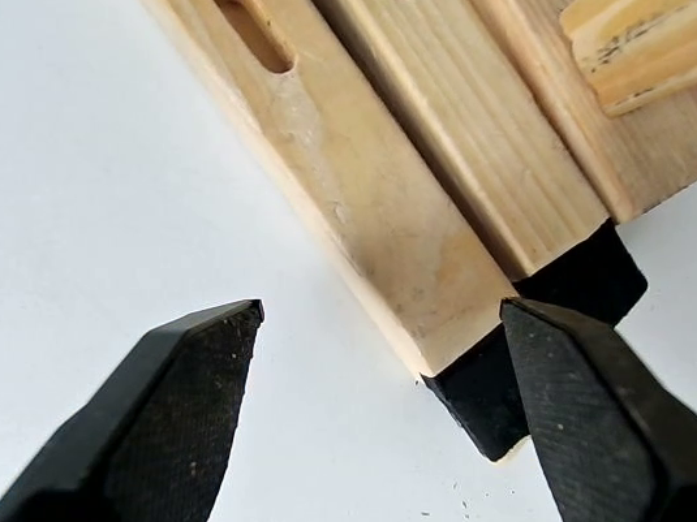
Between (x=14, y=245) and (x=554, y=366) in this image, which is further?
(x=14, y=245)

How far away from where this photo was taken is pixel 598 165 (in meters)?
0.121

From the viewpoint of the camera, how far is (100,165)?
0.395 feet

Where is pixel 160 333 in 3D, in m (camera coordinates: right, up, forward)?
(-0.033, -0.013, 0.070)

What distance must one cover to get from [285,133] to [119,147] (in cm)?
5.2

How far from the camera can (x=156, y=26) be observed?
132 millimetres

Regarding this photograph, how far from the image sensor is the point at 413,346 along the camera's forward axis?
0.110 meters

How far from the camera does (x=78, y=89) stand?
12.3 cm

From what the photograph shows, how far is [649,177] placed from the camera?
121 mm

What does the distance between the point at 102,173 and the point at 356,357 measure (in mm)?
92

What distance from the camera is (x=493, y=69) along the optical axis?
0.123 meters

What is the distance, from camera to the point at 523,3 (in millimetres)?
123

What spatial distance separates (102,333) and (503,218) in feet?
0.389

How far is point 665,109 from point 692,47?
3.9 centimetres

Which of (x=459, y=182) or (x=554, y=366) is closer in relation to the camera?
(x=554, y=366)

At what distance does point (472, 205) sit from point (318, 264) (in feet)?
0.169

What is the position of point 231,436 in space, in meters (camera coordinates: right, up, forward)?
(-0.025, -0.038, 0.084)

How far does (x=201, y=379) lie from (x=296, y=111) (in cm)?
7.5

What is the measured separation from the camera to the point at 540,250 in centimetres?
11.6

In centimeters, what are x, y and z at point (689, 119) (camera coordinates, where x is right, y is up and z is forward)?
(11.3, 4.7, 12.8)
